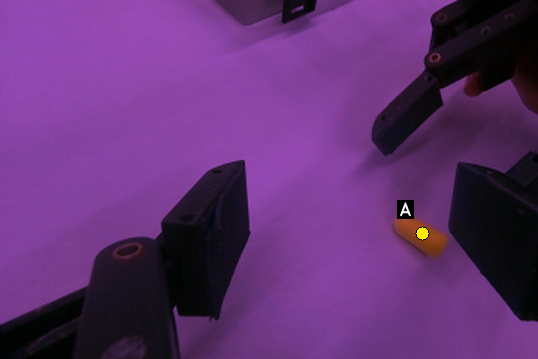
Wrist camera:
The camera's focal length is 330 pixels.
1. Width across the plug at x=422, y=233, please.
1.1 cm
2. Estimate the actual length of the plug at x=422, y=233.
2.6 cm
